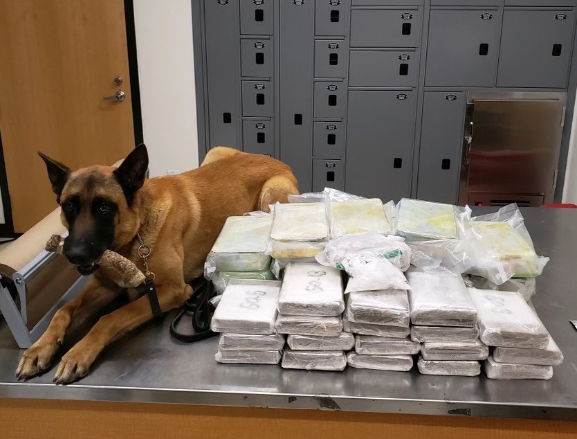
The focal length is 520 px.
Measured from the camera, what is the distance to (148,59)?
392 centimetres

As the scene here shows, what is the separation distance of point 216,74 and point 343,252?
3.02 m

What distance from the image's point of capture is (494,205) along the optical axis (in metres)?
4.11

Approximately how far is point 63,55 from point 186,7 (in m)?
0.99

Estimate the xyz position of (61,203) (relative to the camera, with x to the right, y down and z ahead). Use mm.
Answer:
(-561, -38, 1275)

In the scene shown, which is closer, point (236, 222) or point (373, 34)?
point (236, 222)

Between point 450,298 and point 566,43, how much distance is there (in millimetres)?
3394

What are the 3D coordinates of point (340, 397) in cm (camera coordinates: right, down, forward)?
(11, 36, 105)

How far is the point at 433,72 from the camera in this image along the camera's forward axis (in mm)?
3832

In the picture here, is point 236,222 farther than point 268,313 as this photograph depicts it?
Yes

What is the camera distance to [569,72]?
3.77 meters

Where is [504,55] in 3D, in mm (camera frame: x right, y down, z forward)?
(1572, -1193, 3770)

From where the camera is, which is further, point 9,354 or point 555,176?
point 555,176

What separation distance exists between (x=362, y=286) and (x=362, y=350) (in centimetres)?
14

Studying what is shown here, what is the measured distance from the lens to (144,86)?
3.98 meters

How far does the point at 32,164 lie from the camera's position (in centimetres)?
406

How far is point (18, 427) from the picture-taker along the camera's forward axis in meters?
1.15

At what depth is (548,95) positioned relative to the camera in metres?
3.81

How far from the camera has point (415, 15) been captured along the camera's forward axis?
3.72 meters

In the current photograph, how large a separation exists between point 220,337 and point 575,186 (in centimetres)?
350

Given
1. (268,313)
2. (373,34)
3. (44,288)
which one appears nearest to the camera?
(268,313)

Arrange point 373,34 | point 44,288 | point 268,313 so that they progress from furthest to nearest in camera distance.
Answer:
1. point 373,34
2. point 44,288
3. point 268,313

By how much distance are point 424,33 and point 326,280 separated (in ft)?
10.1
